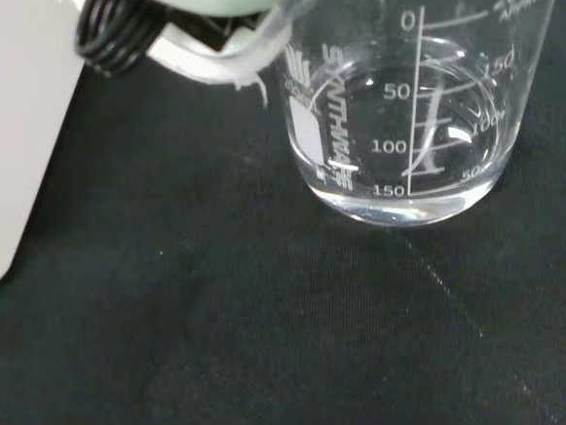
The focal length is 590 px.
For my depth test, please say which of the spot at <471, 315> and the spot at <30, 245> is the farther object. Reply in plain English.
The spot at <30, 245>, it's more distant.
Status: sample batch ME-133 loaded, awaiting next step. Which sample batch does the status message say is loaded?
ME-133
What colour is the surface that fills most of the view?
The surface is black.
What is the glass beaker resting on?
The dark, fabric-like surface
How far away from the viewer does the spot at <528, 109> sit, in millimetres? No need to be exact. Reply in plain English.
It's roughly 180 mm from the lens.
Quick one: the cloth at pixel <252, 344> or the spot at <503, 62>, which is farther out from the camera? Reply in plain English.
The more distant is the cloth at pixel <252, 344>.
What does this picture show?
A clear glass beaker with white markings stands on a dark surface, with part of a gripper at the top and the corner of a pale object at the left.
